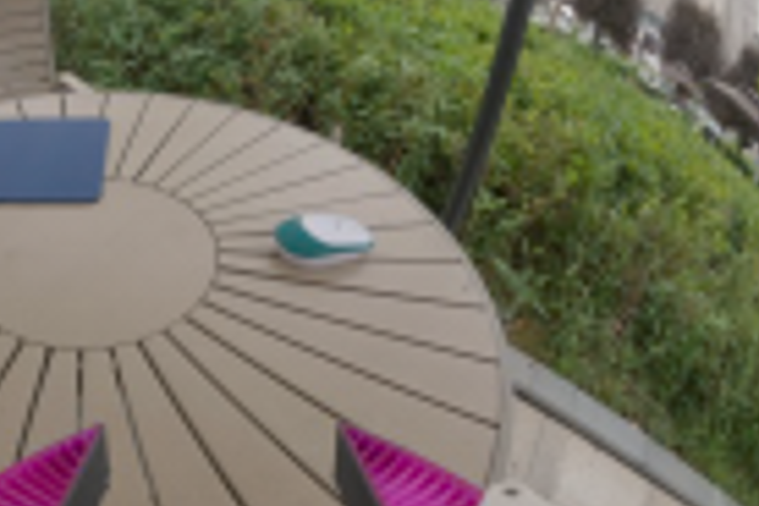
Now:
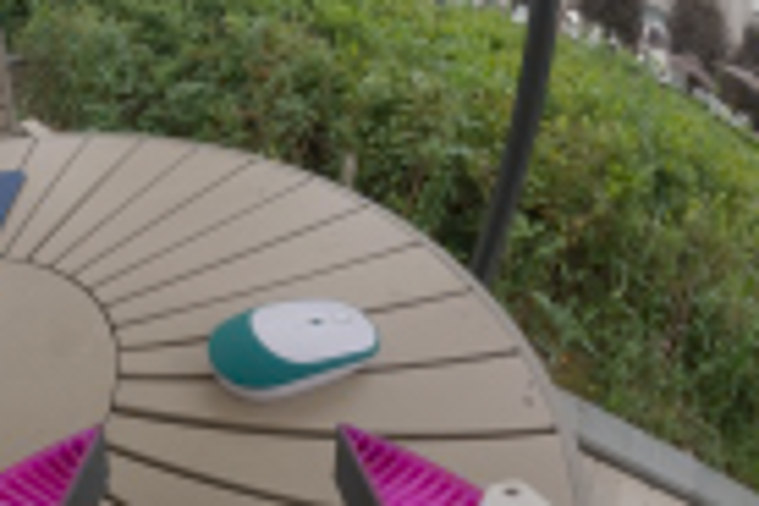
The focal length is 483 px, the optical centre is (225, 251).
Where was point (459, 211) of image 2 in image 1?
[432, 183]
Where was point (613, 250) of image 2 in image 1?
[571, 232]
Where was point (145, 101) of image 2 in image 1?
[147, 61]
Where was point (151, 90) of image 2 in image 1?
[154, 51]
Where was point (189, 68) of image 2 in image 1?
[193, 34]
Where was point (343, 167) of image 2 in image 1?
[331, 135]
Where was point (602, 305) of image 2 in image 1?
[555, 277]
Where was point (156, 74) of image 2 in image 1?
[161, 36]
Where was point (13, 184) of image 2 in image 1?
[102, 126]
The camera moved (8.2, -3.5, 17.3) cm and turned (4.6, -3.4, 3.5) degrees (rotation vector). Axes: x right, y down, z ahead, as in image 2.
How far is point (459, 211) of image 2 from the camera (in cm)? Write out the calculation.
In image 1: (432, 183)
Lens distortion: too large to triangulate
Depth ≈ 140.1 cm
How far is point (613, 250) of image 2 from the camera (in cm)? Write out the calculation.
In image 1: (571, 232)
Lens distortion: too large to triangulate
Depth ≈ 109.2 cm
